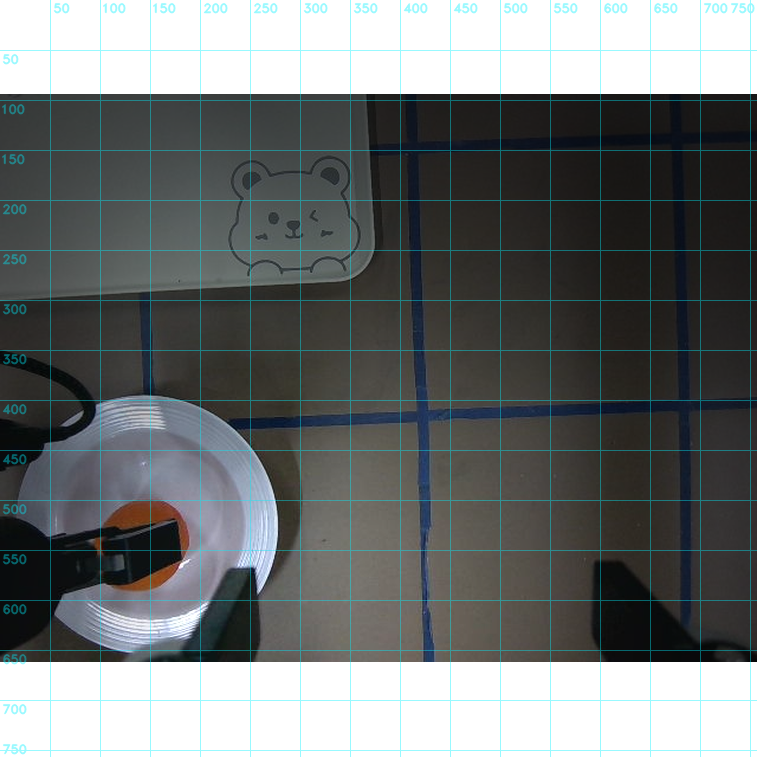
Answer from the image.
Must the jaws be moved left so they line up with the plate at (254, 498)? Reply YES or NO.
YES
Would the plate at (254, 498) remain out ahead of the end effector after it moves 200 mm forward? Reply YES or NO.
YES
